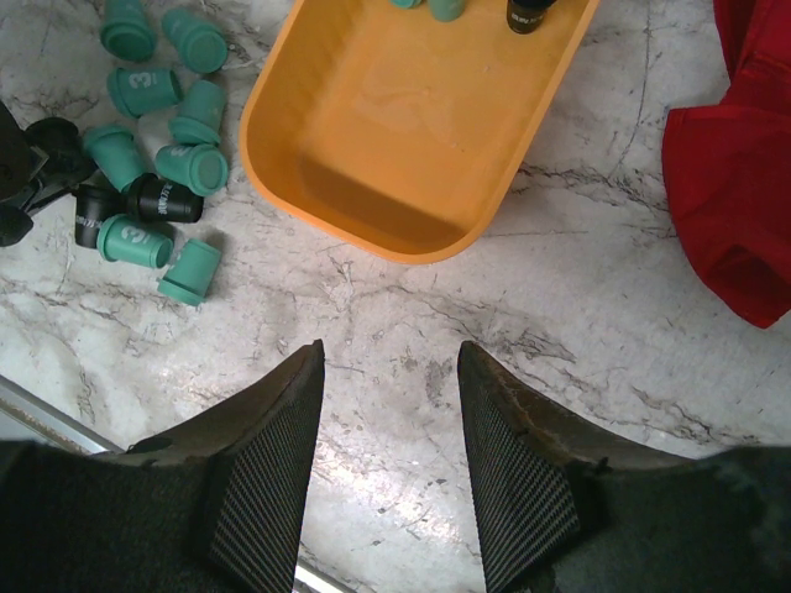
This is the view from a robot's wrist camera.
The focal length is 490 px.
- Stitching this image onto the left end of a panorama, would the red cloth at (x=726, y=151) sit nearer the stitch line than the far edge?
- Yes.
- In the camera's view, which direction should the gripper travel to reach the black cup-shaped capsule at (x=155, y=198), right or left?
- Left.
